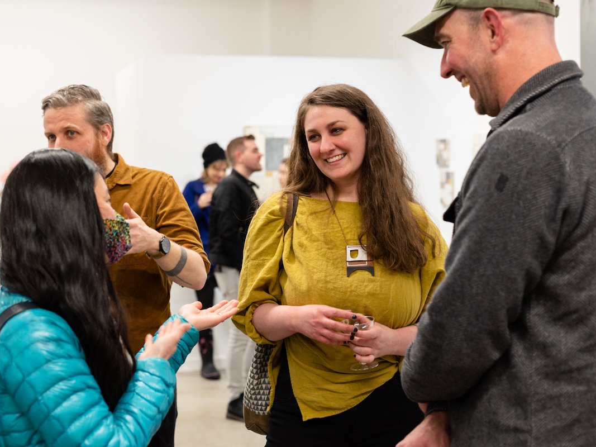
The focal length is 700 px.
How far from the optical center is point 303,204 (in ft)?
7.09

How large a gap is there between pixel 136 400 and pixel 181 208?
1114 millimetres

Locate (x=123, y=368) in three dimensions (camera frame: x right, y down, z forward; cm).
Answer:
(-36, 30, 146)

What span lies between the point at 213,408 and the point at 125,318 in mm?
3906

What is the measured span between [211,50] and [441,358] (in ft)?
29.6

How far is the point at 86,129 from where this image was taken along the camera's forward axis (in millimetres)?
2341

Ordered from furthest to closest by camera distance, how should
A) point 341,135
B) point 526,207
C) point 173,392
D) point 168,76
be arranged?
point 168,76 > point 341,135 > point 173,392 > point 526,207

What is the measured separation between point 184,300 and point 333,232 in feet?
14.3

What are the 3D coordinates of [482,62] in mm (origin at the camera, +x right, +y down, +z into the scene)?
(355, -309, 1341)

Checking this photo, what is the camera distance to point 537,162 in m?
1.18

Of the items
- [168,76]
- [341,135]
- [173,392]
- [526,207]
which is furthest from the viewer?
[168,76]

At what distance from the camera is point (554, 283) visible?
1.20 metres

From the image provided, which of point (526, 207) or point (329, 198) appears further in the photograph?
point (329, 198)

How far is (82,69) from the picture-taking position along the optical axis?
9199 mm

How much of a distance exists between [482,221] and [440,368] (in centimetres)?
28

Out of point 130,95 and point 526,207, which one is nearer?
point 526,207

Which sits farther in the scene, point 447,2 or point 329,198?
point 329,198

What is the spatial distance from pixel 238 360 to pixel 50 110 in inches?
121

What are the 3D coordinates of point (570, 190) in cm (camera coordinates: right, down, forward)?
(46, -5, 117)

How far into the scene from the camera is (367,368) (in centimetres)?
204

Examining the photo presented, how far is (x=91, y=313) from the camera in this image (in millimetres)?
1395

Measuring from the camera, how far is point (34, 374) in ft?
4.16

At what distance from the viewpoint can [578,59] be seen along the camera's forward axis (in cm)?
409
